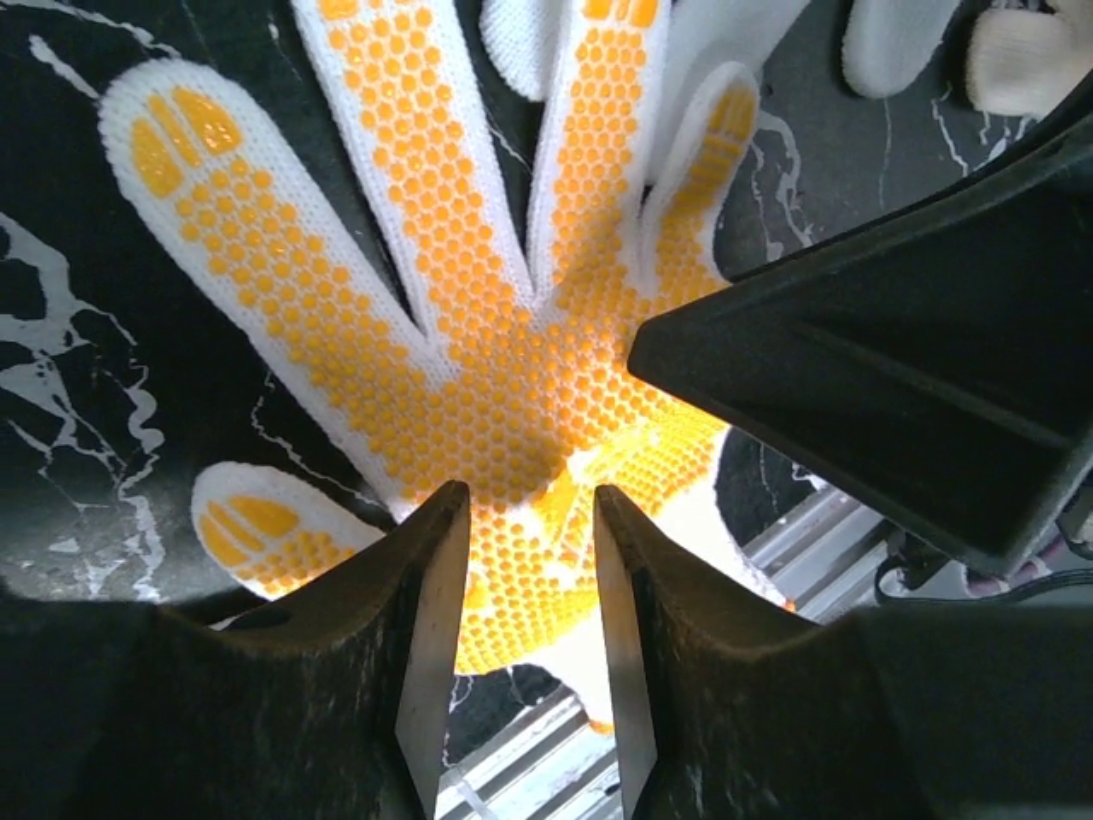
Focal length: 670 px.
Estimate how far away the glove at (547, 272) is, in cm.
16.5
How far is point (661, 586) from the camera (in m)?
0.087
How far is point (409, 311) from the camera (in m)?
0.149
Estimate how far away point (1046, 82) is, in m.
0.233
